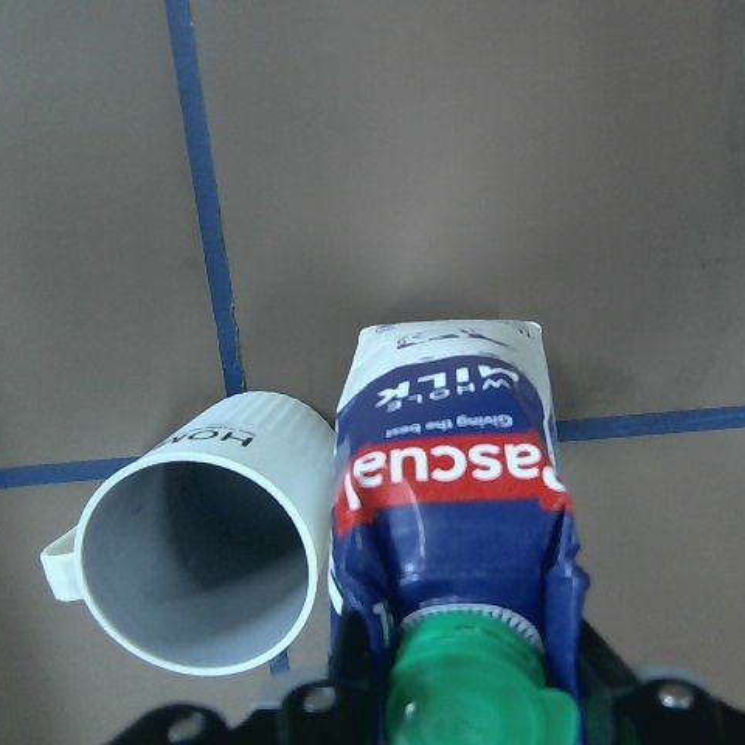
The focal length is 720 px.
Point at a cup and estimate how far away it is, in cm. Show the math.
Location: (193, 554)
Edge pixels: (123, 645), (324, 419)
Apparent size = sqrt((324 - 123)^2 + (645 - 419)^2) = 302 px
Physical size ≈ 11.8 cm
Depth = focal length * physical size / apparent size = 720 * 11.8 / 302 = 28.1 cm
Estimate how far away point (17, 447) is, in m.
0.343
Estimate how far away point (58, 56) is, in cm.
30.1
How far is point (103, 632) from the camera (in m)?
0.364
